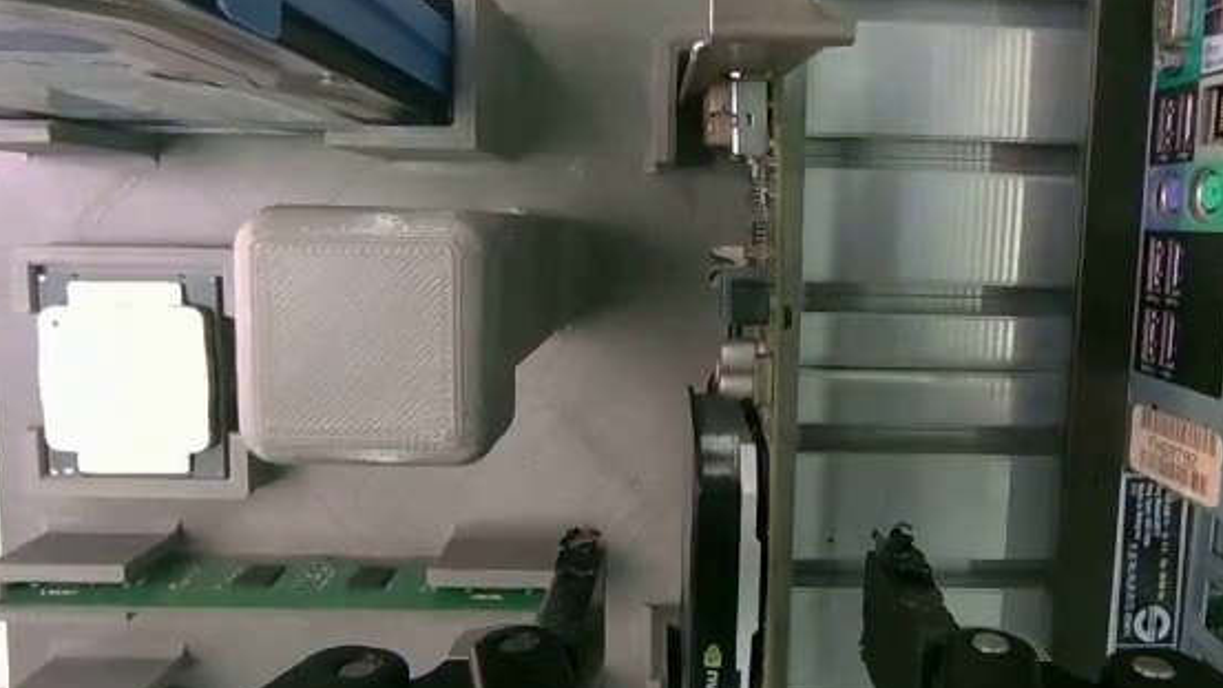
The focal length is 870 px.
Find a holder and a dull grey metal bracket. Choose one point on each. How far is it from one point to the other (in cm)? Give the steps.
Holder: pixel (357, 335), depth ≈ 9.4 cm
Dull grey metal bracket: pixel (766, 5), depth ≈ 11.0 cm
Gap in the image plane ≈ 6.1 cm
Depth gap = 11.0 - 9.4 = 1.6 cm
Straight-line distance = √(gap in the image plane² + depth gap²) = √(6.1² + 1.6²) = 6.3 cm
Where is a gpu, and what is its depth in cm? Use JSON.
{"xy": [722, 651], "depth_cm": 16.5}
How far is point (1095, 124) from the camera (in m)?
0.22
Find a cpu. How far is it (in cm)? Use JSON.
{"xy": [124, 368], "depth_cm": 21.7}
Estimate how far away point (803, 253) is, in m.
0.24
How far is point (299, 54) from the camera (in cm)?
12.5
